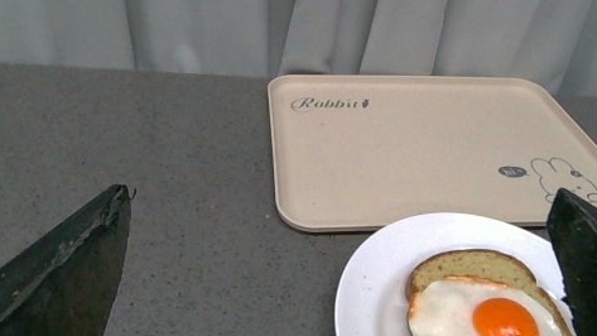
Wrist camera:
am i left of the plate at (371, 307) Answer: yes
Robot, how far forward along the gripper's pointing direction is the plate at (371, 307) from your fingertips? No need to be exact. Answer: 17 cm
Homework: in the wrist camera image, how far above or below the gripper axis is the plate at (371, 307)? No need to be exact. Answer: 25 cm down
